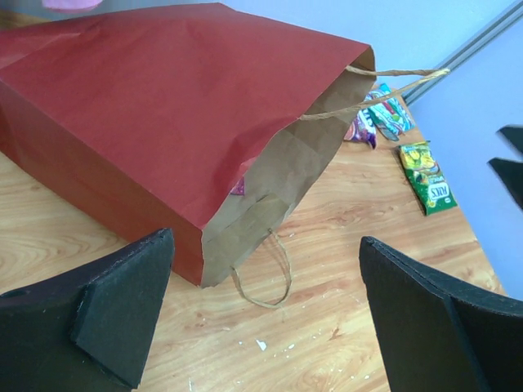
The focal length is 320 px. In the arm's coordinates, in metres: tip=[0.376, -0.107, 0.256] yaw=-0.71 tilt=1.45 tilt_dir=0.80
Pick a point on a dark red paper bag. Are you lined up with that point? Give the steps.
Dark red paper bag: pixel (139, 112)
Where the gripper would land if it went straight down: (157, 324)
Error right in the image ~ -0.072 m
Error up in the image ~ 0.119 m
Image right, in the arm's axes = (cos(yaw), sin(yaw)) = (cos(-0.71), sin(-0.71)) = (0.758, -0.652)
Image up, in the arm's axes = (-sin(yaw), cos(yaw)) = (0.652, 0.758)
Move = error right * image right + error up * image up = -0.072 * (0.758, -0.652) + 0.119 * (0.652, 0.758) = (0.023, 0.137) m
New position = tip + move = (0.376, -0.107) + (0.023, 0.137) = (0.399, 0.030) m
Length of the move = sqrt(0.023**2 + 0.137**2) = 0.139 m
Lined up (within 0.02 m)? 0.139 >= 0.02, so no
